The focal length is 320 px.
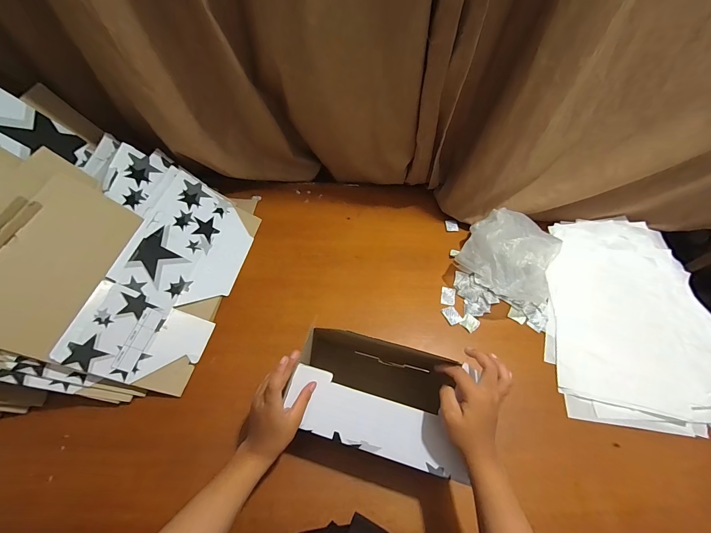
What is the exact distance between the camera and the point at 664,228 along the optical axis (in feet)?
2.58

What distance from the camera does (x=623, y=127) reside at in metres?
0.59

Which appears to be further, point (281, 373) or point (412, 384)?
point (412, 384)

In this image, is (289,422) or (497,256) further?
(497,256)

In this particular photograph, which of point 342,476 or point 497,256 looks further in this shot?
point 497,256

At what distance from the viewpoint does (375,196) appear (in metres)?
0.83

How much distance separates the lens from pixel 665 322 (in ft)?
2.04

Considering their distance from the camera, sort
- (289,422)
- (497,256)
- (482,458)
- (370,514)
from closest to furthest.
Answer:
(482,458) < (289,422) < (370,514) < (497,256)

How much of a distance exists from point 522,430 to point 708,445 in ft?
0.98

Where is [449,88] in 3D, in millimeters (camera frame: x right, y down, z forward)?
(163, -307, 551)

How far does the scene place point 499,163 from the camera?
0.63 m

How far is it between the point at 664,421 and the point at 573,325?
0.647ft

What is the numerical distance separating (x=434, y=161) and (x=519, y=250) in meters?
0.26

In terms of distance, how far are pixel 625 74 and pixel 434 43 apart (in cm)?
31.5

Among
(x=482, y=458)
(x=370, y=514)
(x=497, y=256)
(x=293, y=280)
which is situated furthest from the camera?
(x=293, y=280)

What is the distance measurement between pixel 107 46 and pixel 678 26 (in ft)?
2.80

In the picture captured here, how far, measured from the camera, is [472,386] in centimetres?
40.3

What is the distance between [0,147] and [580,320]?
106.5 cm

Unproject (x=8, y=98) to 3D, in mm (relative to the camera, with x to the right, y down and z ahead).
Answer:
(-569, -276, 525)

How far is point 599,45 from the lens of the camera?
456 mm

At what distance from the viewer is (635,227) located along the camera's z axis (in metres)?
0.74

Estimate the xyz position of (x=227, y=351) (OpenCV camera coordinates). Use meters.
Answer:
(-0.244, 0.163, 0.609)

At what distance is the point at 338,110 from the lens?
661mm
